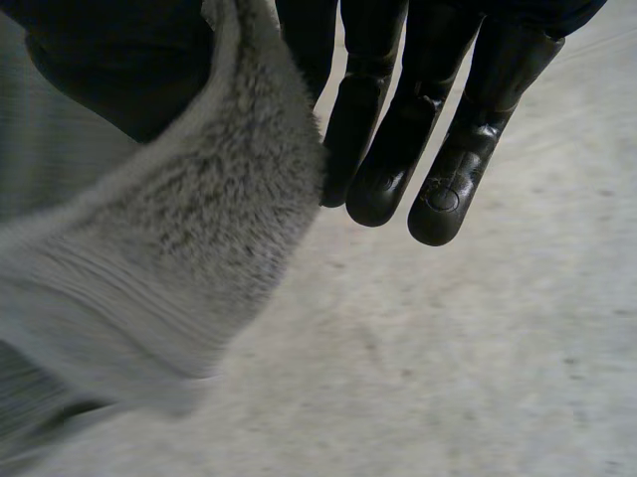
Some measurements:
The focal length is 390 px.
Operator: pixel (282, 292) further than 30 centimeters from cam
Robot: Yes
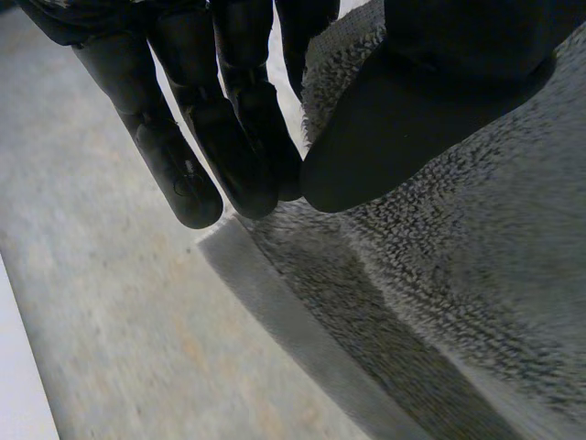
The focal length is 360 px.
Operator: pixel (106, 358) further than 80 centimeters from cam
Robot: No
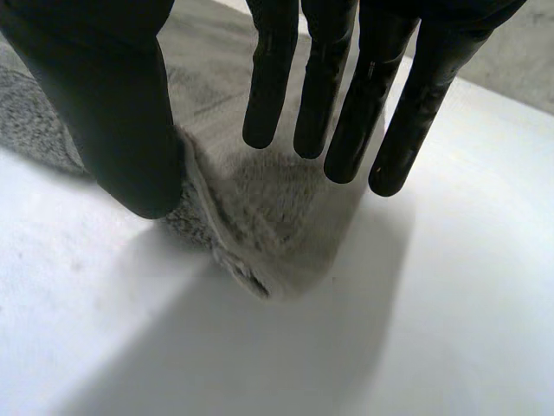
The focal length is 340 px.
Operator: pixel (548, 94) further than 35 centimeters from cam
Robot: Yes
